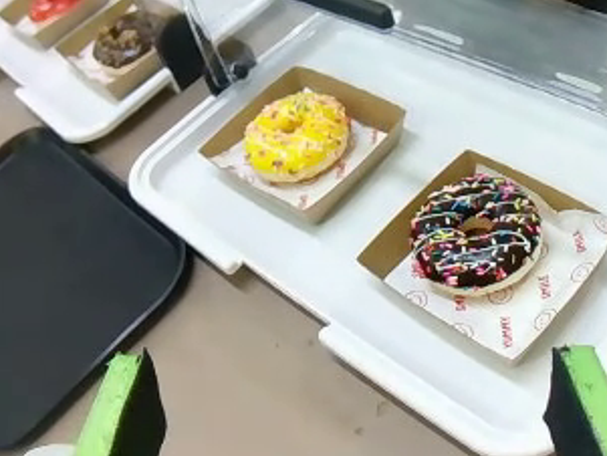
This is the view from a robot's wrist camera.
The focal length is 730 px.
Q1. how wide the yellow donut located at x=299, y=136 is? Reply in plain English.
A1. 0.090 m

Q2. Give me the width of the dark sprinkled donut located at x=476, y=231, please. Reply in plain English.
A2. About 0.092 m across.

Q3. what is distance of the yellow donut located at x=299, y=136 to the camera
Reply in plain English.
A3. Depth: 0.611 m.

Q4. please estimate depth for the black tray
Reply in plain English.
A4. Close to 0.611 m.

